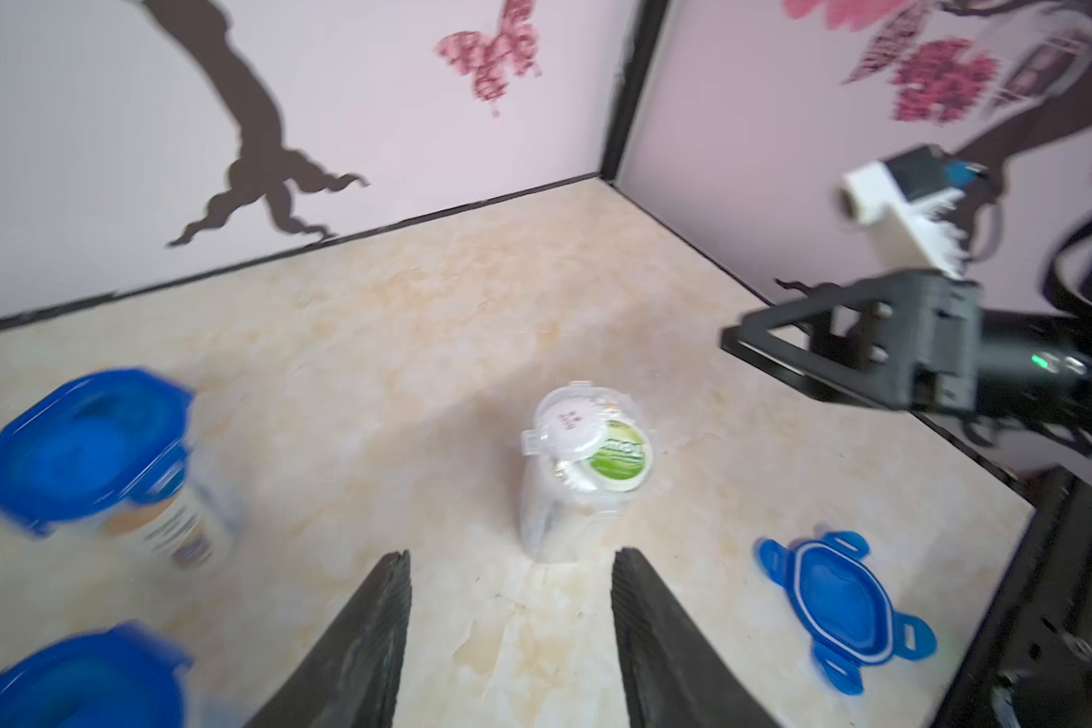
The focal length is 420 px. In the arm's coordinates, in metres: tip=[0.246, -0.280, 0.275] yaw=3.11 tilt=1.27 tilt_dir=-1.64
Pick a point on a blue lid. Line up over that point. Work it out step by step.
Blue lid: pixel (68, 460)
Going straight down, the gripper lands at: (467, 720)
Error right in the picture ≈ -0.214 m
Error up in the picture ≈ 0.080 m
Picture right, in the arm's axes = (cos(yaw), sin(yaw)) = (cos(3.11), sin(3.11)) = (-1.000, 0.032)
Picture up, in the arm's axes = (-sin(yaw), cos(yaw)) = (-0.032, -1.000)
Move = error right * picture right + error up * picture up = -0.214 * (-1.000, 0.032) + 0.080 * (-0.032, -1.000) = (0.211, -0.087) m
Goal = tip + move = (0.246, -0.280) + (0.211, -0.087) = (0.457, -0.367) m
Length of the move = sqrt(0.211^2 + (-0.087)^2) = 0.228 m
Already lined up (within 0.02 m)? 0.228 >= 0.02, so no
